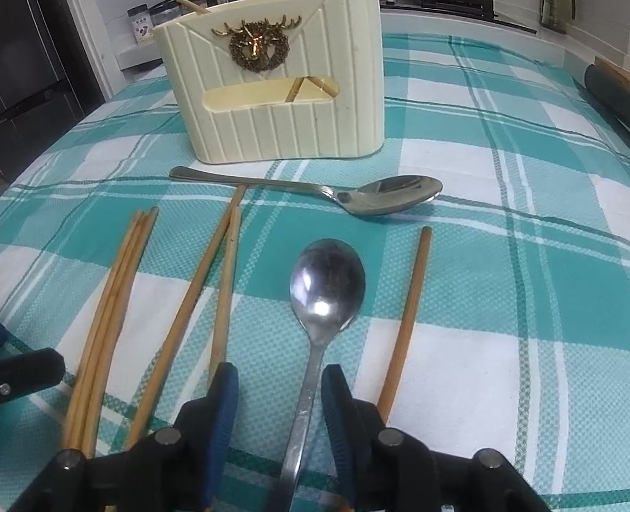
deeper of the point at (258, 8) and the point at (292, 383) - the point at (258, 8)
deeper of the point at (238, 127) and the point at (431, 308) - the point at (238, 127)
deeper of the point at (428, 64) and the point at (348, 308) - the point at (428, 64)
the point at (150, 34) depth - 25.7 inches
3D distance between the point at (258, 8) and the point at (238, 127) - 3.6 inches
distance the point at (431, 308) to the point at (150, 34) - 35.7 inches
